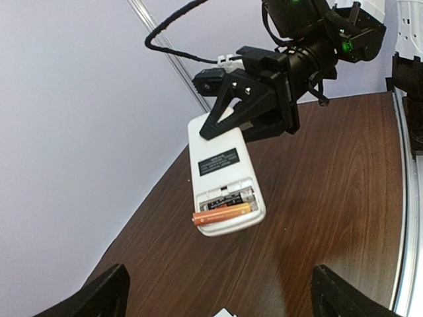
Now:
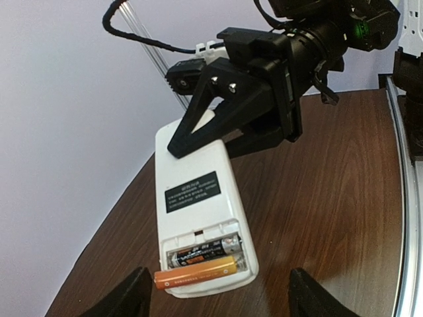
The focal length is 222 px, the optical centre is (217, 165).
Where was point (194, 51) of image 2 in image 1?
[216, 62]
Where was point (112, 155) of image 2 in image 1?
[140, 157]
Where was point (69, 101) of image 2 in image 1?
[100, 106]
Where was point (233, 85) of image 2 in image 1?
[248, 89]
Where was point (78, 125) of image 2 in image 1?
[109, 128]
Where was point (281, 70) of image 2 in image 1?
[283, 79]
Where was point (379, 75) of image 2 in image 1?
[387, 79]
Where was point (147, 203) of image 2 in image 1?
[173, 200]
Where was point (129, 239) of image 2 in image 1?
[156, 231]
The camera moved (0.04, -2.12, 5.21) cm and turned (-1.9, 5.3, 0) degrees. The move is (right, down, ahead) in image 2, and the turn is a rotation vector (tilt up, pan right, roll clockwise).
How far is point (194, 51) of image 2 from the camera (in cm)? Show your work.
Same point in image 1: (216, 62)
Lens distortion: too large to triangulate
Depth by eye: about 20.9 cm
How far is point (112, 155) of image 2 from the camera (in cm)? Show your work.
Same point in image 1: (140, 157)
Lens distortion: too large to triangulate
Depth by eye: about 65.1 cm
